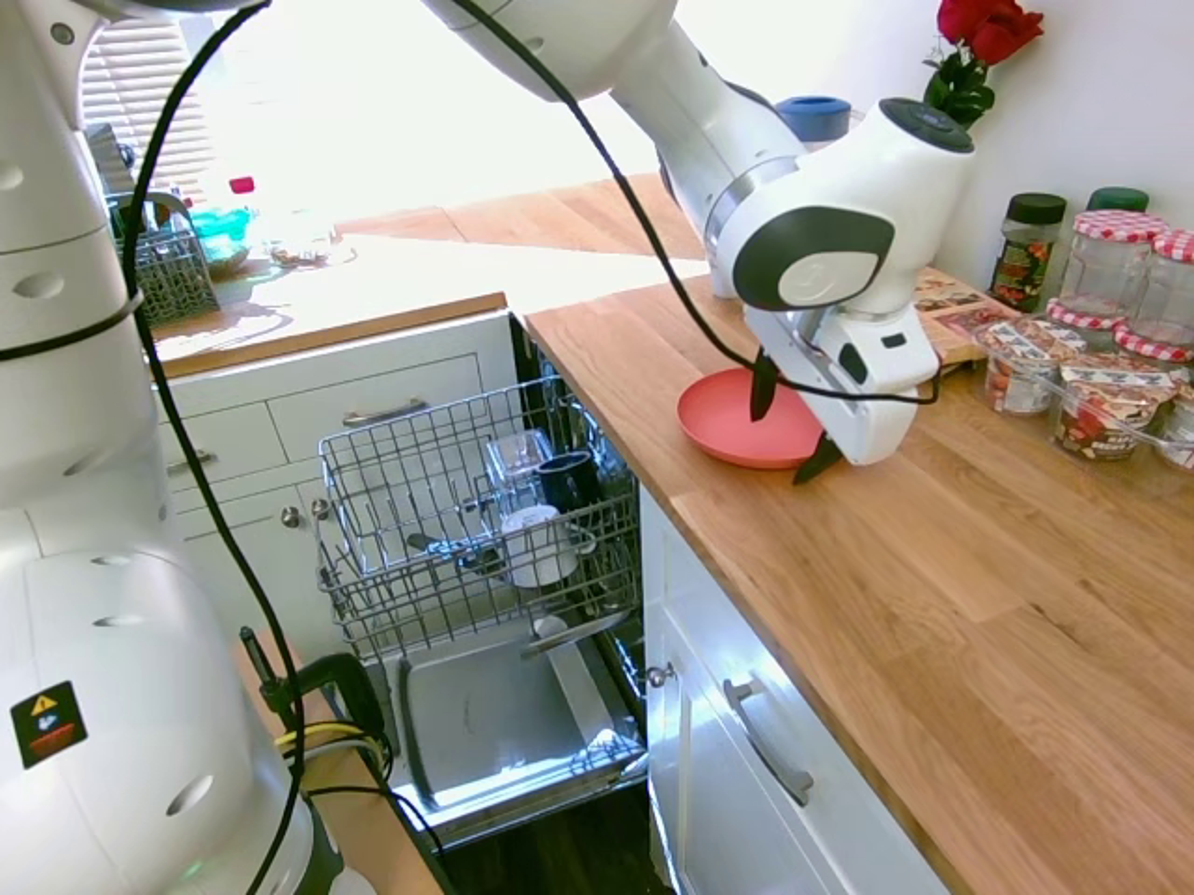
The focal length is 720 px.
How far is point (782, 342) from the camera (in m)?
0.655
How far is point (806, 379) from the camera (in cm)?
63.3
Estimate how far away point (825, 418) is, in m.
0.621
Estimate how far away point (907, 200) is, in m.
0.466
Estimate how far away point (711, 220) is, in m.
0.493
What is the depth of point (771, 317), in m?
0.663
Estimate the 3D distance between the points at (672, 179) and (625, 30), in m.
0.225
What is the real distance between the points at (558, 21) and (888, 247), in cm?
27.1
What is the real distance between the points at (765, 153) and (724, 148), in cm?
3.1
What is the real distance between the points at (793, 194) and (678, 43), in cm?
11.9
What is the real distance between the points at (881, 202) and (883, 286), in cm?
7.7
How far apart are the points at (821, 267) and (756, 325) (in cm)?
22.1
